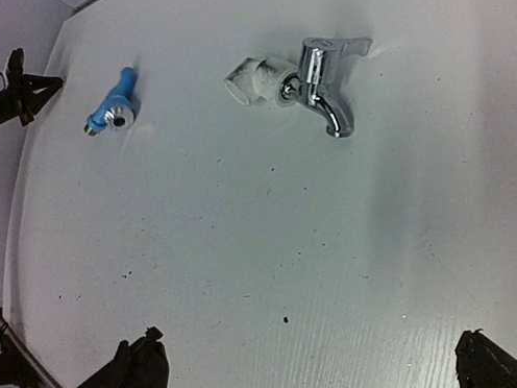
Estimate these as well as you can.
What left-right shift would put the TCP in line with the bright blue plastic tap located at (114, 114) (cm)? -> 25.1 to the left
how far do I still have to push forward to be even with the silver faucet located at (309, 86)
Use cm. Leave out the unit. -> 21.1
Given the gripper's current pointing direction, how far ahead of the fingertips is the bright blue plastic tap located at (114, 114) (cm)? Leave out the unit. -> 34.3
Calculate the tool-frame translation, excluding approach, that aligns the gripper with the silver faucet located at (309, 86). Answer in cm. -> 0.2 to the left, 3.2 up
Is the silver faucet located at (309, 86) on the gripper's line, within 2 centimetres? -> no
